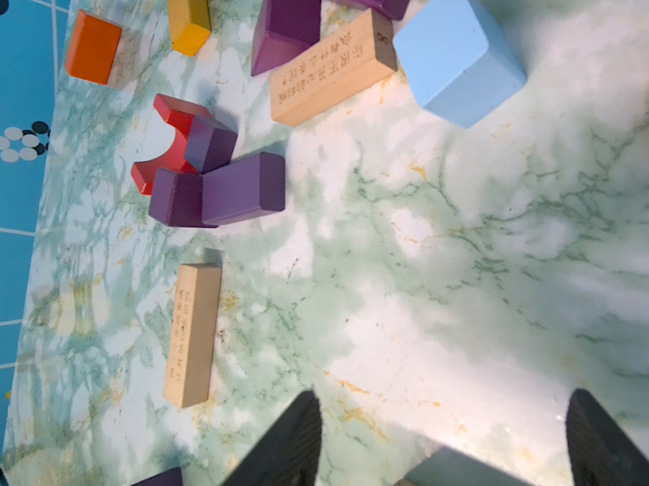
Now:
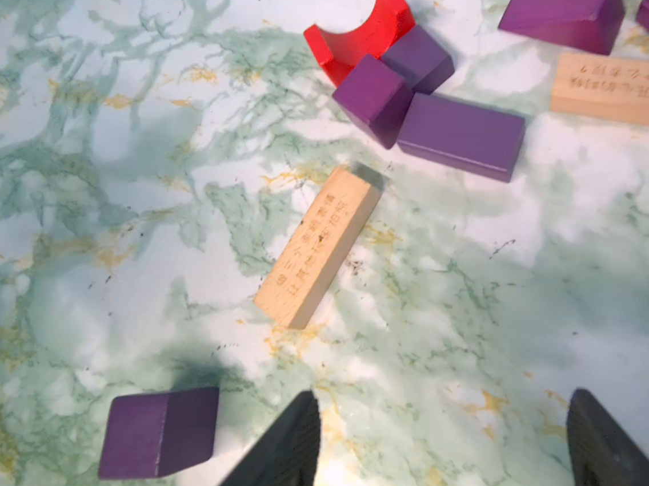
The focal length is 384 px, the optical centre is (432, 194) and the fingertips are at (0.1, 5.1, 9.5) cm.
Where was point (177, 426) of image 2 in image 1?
out of view
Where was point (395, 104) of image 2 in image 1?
[185, 196]
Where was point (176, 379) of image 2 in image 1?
[161, 469]
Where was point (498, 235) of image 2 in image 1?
[288, 260]
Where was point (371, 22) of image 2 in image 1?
[175, 132]
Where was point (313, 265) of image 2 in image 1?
[183, 352]
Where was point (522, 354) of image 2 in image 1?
[320, 357]
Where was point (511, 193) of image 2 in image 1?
[288, 217]
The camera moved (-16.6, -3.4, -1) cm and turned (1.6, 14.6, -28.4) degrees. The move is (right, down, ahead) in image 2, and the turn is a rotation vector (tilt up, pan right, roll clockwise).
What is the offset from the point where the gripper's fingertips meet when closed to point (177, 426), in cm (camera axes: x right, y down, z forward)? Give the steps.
Same point in image 1: out of view, so can't triangulate
Depth ≈ 16.9 cm
Right of the camera ≈ -11.3 cm
Down from the camera ≈ 9.6 cm
From the fingertips = (right, down, depth) - fingertips = (-11.3, 9.6, 16.9) - (0.1, 5.1, 9.5) = (-11.4, 4.5, 7.4) cm
Would closing now pinch that exact spot? no
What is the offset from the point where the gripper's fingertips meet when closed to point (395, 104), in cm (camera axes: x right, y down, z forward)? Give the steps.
Same point in image 1: (185, 196)
Lens distortion: small
Without the rotation = (185, 196) rotated by (-1.6, -14.6, 28.4) degrees = (57, 36)
Shift in x = 57 - 395 = -338 px
Pixels from centre = 57 - 432 = -375 px
Depth = (focal length × move right - pixels from centre × move ahead) / shift = (384 × (-16.6) - (-375) × (-1)) / (-338) = (-6374.4 - 375) / (-338) = -6749.4 / (-338) = 20.0 cm
Right of the camera ≈ -1.9 cm
Down from the camera ≈ -4.4 cm
From the fingertips = (right, down, depth) - fingertips = (-1.9, -4.4, 20.0) - (0.1, 5.1, 9.5) = (-2.0, -9.5, 10.5) cm
Would closing now pinch that exact spot? no
